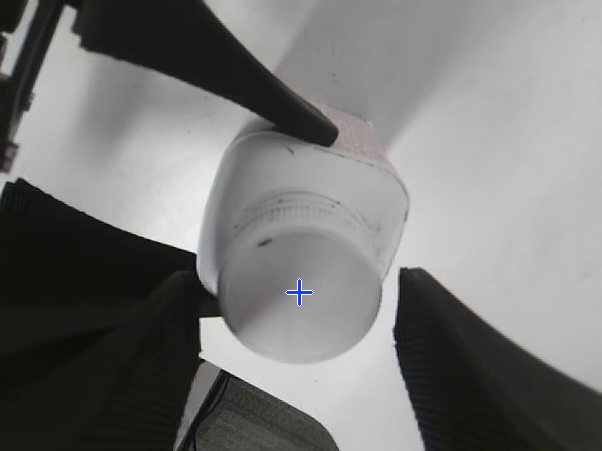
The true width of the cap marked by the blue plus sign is 4 centimetres.
